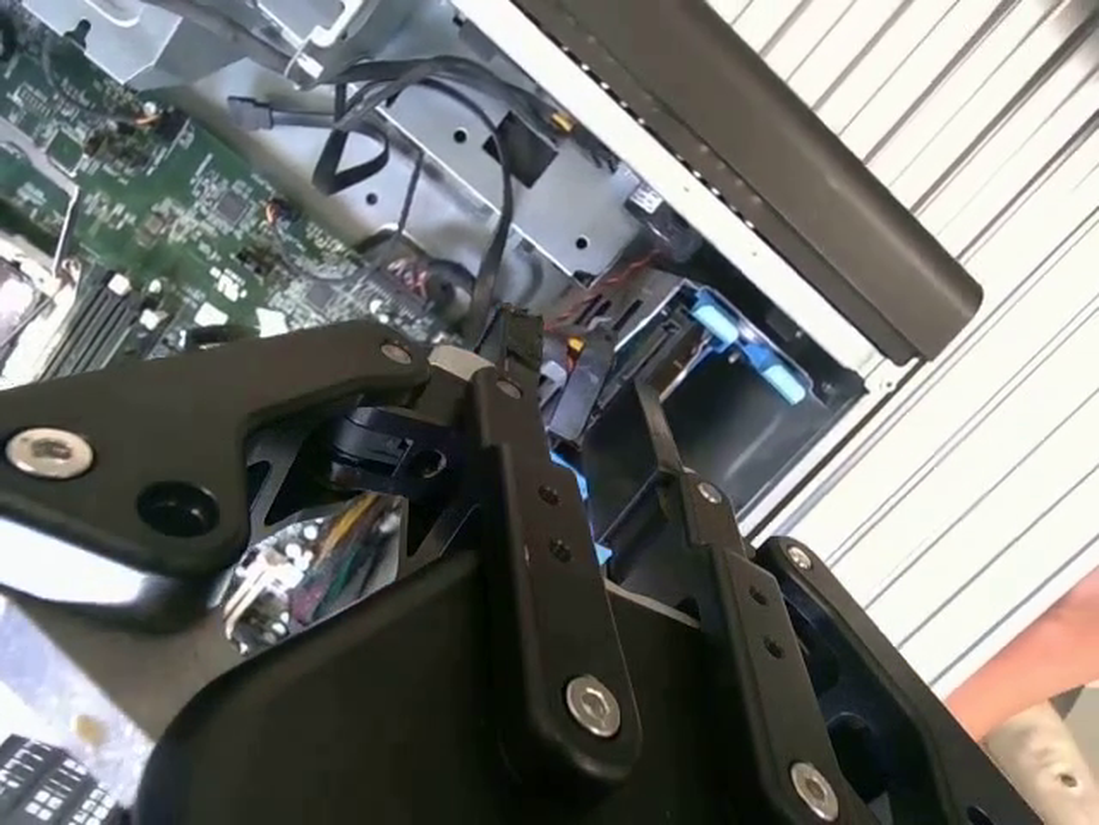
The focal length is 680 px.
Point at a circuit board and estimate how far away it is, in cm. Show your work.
Location: (174, 219)
Opposite edges: (136, 288), (229, 148)
Apparent span = √((229 − 136)² + (288 − 148)²) = 168 px
Real span ≈ 8.5 cm
Distance = focal length × real span / apparent span = 680 × 8.5 / 168 = 34.4 cm
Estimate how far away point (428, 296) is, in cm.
34.3
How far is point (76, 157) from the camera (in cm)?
32.2
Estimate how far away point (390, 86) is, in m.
0.239
